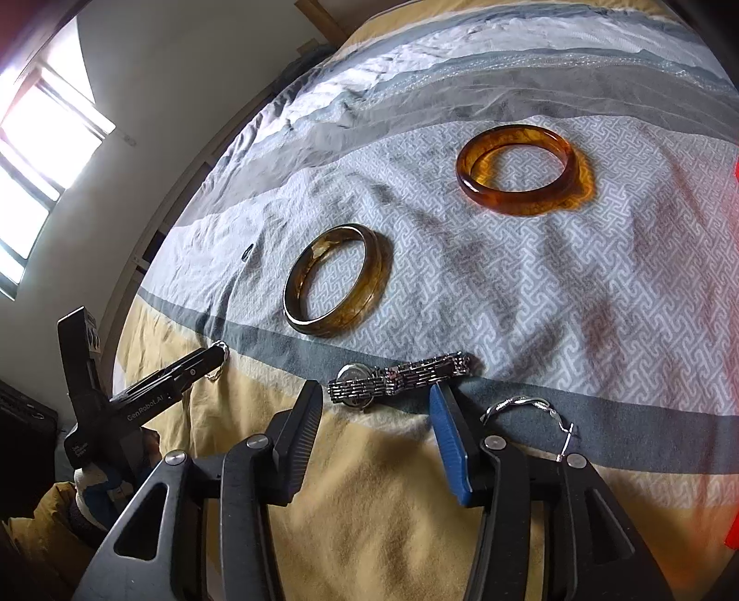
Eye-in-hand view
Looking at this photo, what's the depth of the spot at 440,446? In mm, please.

About 88 millimeters

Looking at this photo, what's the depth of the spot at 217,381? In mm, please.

About 213 millimeters

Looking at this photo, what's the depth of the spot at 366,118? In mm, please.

About 285 millimeters

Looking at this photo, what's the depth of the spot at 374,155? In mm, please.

About 215 millimeters

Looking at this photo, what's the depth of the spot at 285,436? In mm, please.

About 78 millimeters

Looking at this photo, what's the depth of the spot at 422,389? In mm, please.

About 118 millimeters

